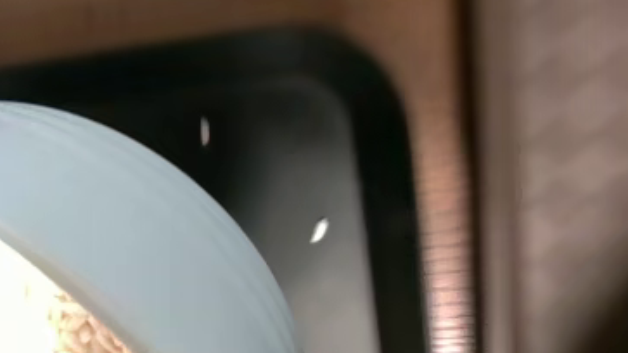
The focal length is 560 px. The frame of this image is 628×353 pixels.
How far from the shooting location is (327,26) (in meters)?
0.158

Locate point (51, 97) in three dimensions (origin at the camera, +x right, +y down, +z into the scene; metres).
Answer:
(-0.075, -0.023, 0.159)

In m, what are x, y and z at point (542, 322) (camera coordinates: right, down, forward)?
(0.067, 0.043, 0.166)

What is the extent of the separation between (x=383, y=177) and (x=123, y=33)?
0.276 ft

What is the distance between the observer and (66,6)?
15.7 centimetres

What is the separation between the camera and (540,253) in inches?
6.44

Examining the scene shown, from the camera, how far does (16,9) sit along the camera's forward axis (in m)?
0.157

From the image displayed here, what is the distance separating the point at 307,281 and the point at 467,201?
5.2 cm

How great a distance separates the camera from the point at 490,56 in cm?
15.8

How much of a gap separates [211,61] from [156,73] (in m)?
0.016

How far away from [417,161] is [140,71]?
0.083m

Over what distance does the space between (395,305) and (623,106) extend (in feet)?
0.279

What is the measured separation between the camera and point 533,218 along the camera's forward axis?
0.162m

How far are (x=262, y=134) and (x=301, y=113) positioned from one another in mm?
13

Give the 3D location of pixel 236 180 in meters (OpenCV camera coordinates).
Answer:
(-0.022, 0.001, 0.161)

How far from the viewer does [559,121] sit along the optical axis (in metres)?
0.159

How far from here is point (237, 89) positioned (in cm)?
15.9

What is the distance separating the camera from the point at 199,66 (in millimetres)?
159
